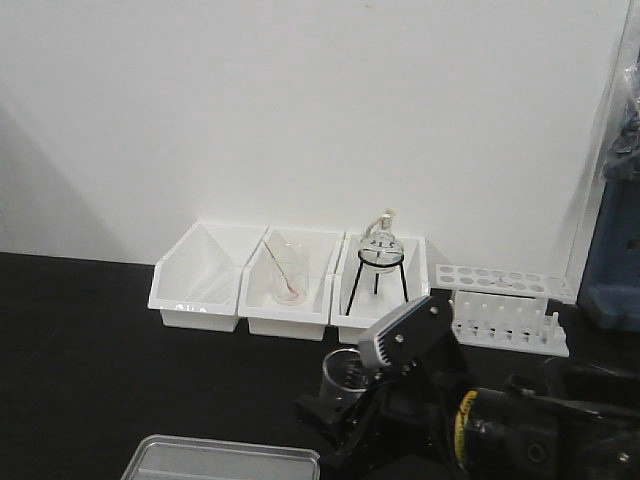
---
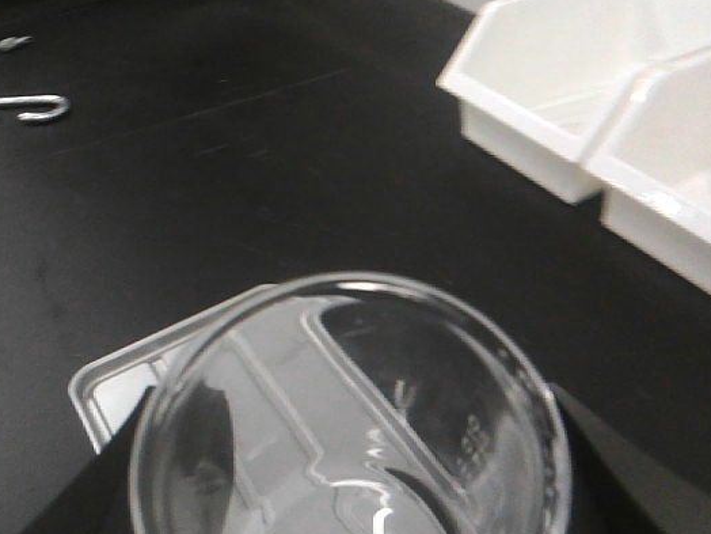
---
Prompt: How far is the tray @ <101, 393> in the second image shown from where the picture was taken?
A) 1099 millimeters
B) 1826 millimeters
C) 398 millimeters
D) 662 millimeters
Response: C)

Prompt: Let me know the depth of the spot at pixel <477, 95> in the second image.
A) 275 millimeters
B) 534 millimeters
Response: B)

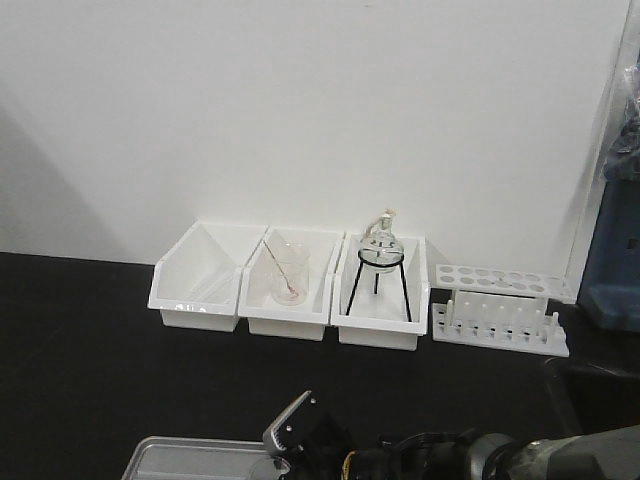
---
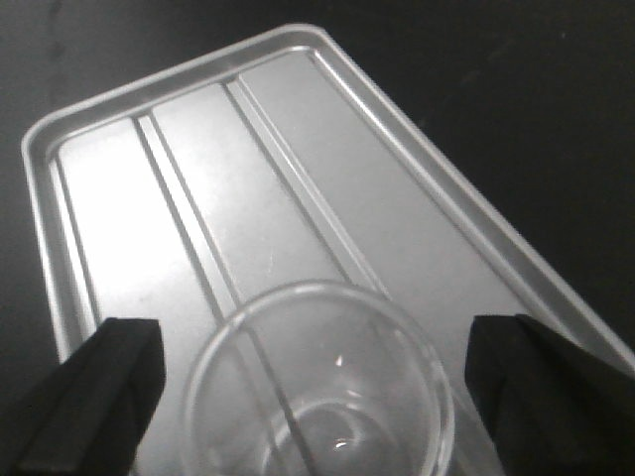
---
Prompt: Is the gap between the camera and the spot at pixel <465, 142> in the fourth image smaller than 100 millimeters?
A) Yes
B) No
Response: B)

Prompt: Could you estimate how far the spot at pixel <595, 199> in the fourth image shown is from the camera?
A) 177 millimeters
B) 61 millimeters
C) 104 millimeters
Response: A)

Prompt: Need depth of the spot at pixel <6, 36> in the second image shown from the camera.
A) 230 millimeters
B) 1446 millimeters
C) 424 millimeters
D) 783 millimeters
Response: D)

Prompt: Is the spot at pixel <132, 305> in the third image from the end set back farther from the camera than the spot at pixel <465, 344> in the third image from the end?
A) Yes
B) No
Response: A)

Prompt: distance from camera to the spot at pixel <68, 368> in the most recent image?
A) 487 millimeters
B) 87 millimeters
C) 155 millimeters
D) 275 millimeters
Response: B)

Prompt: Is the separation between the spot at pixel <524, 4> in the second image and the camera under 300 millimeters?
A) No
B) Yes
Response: A)

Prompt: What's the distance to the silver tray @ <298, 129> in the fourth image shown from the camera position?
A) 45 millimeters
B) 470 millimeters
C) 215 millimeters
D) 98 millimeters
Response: C)

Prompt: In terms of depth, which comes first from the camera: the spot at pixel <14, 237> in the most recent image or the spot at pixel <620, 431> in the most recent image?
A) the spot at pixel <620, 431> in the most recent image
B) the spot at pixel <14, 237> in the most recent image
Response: A)

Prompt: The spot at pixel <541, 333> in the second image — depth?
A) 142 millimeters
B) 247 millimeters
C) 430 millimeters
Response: C)

